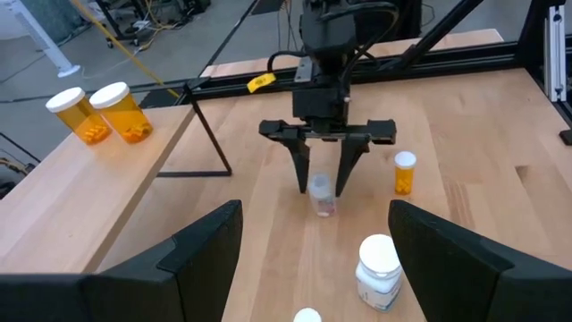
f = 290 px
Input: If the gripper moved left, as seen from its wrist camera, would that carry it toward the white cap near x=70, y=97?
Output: yes
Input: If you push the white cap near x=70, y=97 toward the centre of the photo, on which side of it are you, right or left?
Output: left
